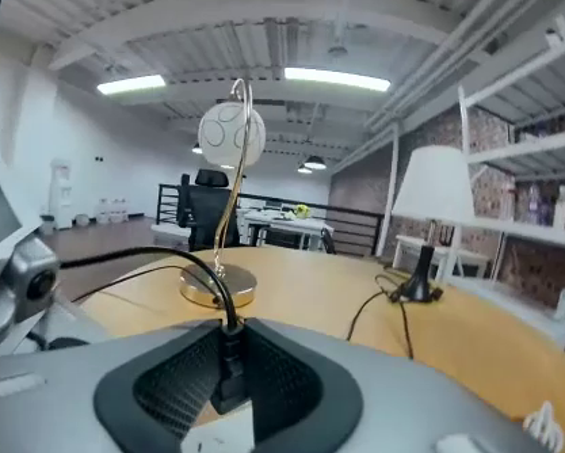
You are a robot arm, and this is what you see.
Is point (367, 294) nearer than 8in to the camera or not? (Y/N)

N

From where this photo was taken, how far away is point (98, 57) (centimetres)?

165.5cm.

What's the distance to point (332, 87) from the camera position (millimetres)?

About 2680mm.

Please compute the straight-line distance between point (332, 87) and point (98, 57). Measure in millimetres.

It comes to 3551mm.

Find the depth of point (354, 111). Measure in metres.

3.501m, roughly.

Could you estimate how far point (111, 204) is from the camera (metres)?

I'd say 3.248m.

